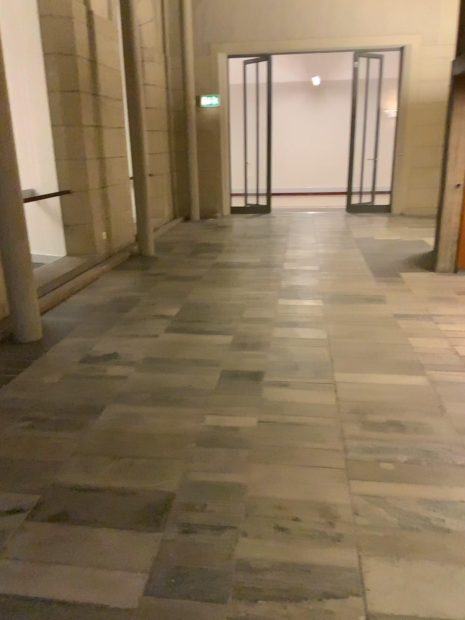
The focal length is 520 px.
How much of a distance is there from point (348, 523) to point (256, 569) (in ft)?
1.49

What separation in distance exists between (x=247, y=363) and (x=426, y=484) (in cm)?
156

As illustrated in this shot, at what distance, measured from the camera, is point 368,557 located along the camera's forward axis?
191cm

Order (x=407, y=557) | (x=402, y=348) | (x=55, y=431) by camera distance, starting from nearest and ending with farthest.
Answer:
(x=407, y=557) < (x=55, y=431) < (x=402, y=348)

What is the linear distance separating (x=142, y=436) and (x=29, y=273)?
2.02 metres

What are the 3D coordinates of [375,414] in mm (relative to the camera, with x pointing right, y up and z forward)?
(820, -632, 2934)

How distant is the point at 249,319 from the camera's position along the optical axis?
14.7 ft

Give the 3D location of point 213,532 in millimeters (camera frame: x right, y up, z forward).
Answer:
(-72, -907, 2035)

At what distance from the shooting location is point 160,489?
231cm

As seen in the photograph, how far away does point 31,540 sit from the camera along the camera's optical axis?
2.00 m

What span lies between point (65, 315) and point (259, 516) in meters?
3.11

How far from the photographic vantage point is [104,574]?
72.6 inches

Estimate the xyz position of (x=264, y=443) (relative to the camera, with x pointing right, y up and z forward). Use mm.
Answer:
(168, -723, 2660)

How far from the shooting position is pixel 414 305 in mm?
4840

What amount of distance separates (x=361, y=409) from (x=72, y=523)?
1.68 m

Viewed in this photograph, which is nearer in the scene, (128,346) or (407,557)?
(407,557)

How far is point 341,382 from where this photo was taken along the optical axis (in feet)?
10.9

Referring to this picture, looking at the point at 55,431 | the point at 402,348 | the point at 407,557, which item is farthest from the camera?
the point at 402,348

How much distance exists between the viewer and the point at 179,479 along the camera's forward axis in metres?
2.37

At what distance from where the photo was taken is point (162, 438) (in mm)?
2707

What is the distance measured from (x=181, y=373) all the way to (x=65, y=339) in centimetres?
118
